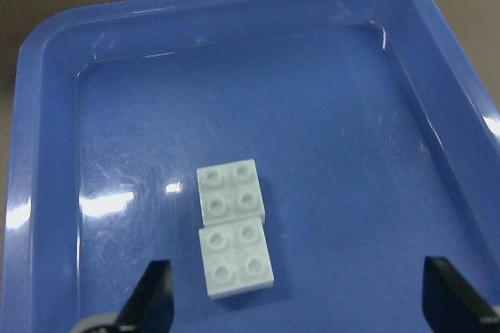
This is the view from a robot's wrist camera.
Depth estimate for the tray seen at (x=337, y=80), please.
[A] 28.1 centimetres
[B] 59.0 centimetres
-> A
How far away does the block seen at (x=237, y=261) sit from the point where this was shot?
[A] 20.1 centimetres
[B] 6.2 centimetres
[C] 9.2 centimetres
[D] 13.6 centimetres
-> A
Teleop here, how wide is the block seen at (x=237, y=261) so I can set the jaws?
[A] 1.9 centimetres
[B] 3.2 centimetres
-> B
